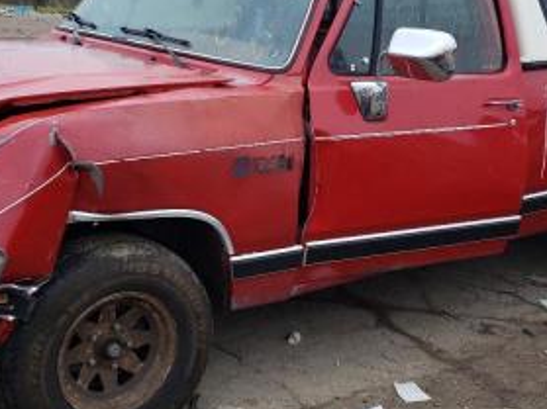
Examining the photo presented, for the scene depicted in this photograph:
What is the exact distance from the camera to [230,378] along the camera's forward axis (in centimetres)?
447

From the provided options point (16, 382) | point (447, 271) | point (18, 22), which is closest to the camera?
point (16, 382)

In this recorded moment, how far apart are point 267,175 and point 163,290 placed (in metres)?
0.62

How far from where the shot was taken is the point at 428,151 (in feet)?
14.6

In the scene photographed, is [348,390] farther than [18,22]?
No

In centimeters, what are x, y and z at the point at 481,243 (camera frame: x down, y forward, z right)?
(19, 488, 99)

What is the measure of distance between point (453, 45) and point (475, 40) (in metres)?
0.90

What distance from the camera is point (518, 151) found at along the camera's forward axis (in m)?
4.82

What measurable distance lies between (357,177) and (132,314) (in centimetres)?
113

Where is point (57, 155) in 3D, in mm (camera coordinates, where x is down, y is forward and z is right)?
(-156, 3248, -686)

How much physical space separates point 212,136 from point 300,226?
2.04 feet

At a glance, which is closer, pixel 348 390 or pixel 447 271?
pixel 348 390

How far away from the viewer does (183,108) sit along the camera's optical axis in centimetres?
365

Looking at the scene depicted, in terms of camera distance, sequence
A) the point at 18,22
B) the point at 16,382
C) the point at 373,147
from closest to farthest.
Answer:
the point at 16,382
the point at 373,147
the point at 18,22

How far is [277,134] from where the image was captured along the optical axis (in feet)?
12.9

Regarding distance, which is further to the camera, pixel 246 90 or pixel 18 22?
pixel 18 22

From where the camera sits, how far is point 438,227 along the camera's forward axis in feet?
15.2

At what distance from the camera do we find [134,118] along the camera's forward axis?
11.5ft

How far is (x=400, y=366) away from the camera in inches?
186

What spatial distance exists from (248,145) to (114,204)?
596 millimetres

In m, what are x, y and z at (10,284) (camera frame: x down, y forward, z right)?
(0.26, 3.27, -0.84)

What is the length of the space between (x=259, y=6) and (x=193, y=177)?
1.03 meters

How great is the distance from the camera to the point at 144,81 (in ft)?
12.5
